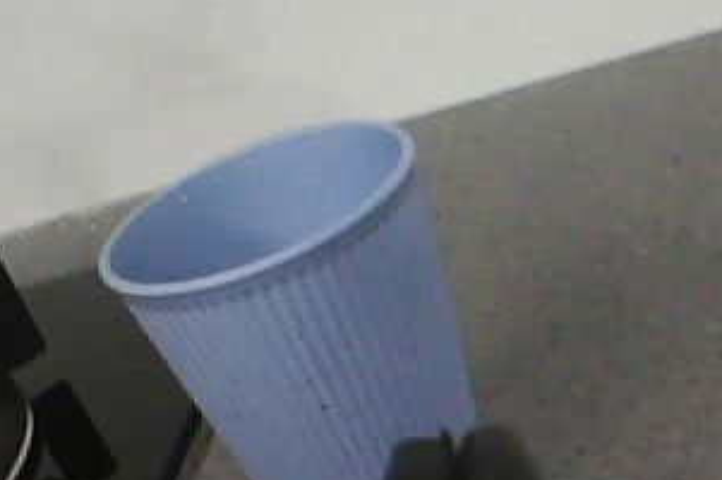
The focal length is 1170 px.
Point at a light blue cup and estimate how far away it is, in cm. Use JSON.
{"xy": [281, 274], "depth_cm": 25.8}
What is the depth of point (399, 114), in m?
0.624
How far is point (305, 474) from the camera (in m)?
0.289
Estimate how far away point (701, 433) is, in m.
0.326
